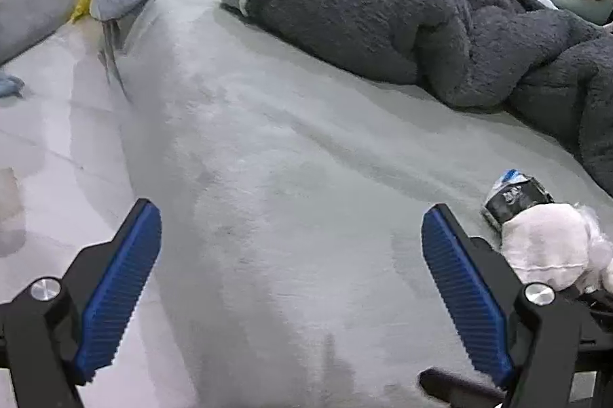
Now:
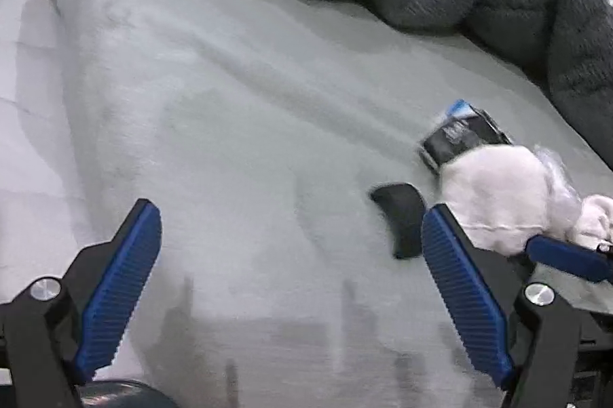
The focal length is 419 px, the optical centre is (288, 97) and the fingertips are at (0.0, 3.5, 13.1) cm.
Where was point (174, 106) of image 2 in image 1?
[280, 175]
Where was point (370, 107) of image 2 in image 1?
[443, 177]
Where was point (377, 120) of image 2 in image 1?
[448, 189]
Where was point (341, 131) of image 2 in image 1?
[422, 197]
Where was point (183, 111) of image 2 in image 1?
[289, 180]
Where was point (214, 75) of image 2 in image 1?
[312, 150]
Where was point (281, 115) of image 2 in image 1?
[374, 184]
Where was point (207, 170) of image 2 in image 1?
[317, 230]
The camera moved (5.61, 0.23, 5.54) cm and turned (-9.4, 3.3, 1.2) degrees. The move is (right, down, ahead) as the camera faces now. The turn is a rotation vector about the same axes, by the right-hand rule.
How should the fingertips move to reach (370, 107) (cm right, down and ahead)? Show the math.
In image 1: (443, 177)
Lens distortion: too large to triangulate
Depth by eye: about 32.5 cm
Right of the camera = (x - centre x) * depth / focal length = (370 - 288) * 32.5 / 419 = 6.4 cm
Down from the camera = (y - centre y) * depth / focal length = (107 - 97) * 32.5 / 419 = 0.8 cm
From the fingertips = (right, down, depth) - fingertips = (6.4, 0.8, 32.5) - (0.0, 3.5, 13.1) = (6.4, -2.7, 19.4) cm
Would the fingertips close on that exact spot? no
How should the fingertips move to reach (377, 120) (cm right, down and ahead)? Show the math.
In image 1: (448, 189)
Lens distortion: too large to triangulate
Depth by eye: about 31.4 cm
Right of the camera: about 6.8 cm
Down from the camera: about 1.8 cm
From the fingertips = (right, down, depth) - fingertips = (6.8, 1.8, 31.4) - (0.0, 3.5, 13.1) = (6.8, -1.7, 18.3) cm
Would the fingertips close on that exact spot? no
